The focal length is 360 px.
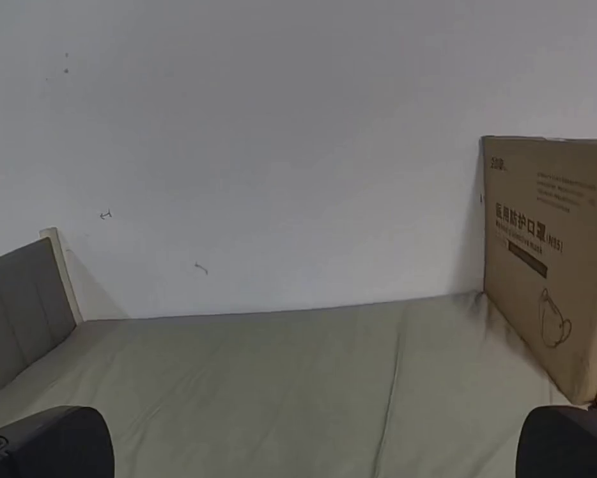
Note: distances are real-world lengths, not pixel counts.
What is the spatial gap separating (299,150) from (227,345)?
0.599 m

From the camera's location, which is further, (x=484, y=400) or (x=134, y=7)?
(x=134, y=7)

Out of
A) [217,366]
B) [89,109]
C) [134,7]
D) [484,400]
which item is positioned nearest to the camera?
[484,400]

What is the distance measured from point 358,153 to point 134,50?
0.799 m

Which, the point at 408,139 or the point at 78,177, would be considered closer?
the point at 408,139

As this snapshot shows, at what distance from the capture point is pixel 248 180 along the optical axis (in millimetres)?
1079

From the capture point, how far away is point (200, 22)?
0.966 meters

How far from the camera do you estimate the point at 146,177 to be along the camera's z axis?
1.114 meters

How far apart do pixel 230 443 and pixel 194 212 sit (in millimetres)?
726

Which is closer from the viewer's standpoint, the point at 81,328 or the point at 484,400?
the point at 484,400

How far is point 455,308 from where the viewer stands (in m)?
1.010

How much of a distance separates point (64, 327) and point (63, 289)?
147 millimetres

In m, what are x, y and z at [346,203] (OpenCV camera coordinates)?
(0.143, -0.106, 1.067)

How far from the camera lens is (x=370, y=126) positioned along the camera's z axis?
0.999m

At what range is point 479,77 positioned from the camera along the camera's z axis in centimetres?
91.9

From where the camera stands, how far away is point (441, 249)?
107.4 centimetres

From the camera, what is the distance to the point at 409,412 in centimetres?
63.4

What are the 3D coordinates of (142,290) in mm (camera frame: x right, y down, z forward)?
(-564, 185, 1226)

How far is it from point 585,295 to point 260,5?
110.2 centimetres

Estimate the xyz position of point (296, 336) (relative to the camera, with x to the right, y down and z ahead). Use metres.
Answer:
(-0.007, 0.274, 1.002)

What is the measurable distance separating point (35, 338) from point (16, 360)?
119mm

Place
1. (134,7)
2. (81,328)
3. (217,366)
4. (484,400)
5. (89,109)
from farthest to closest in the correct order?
(81,328), (89,109), (134,7), (217,366), (484,400)

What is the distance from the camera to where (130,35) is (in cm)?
99.5
